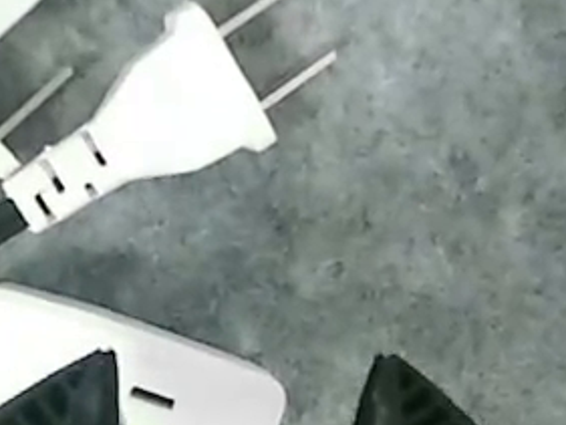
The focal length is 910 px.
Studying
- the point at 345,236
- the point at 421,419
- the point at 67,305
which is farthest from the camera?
the point at 345,236

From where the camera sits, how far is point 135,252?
0.15 metres

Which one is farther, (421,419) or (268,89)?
(268,89)

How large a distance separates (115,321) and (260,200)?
33mm

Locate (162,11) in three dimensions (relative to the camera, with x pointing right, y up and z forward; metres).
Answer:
(-0.019, 0.032, 0.143)

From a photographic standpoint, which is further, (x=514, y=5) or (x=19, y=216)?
(x=514, y=5)

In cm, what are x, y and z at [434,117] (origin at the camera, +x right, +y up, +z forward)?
(2.5, 1.6, 15.4)

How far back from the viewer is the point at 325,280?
6.13 inches

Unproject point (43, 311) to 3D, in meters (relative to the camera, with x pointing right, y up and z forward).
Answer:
(-0.036, -0.015, 0.132)

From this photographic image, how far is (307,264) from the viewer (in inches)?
6.09

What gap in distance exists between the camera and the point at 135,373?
0.13 meters

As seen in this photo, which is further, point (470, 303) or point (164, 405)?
point (470, 303)

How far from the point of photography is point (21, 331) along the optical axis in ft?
0.43

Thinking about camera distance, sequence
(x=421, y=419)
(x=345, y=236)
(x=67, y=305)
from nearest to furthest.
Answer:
(x=421, y=419)
(x=67, y=305)
(x=345, y=236)

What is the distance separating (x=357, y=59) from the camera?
15.0 cm

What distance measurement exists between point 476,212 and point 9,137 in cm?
7.9

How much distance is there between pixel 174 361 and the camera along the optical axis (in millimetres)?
136

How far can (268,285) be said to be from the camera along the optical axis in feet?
0.51

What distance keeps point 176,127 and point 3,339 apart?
40 mm

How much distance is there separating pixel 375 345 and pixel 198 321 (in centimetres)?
3.1

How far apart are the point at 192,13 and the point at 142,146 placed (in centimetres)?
2.0

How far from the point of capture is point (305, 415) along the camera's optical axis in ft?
0.53

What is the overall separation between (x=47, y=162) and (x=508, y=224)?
7.9cm
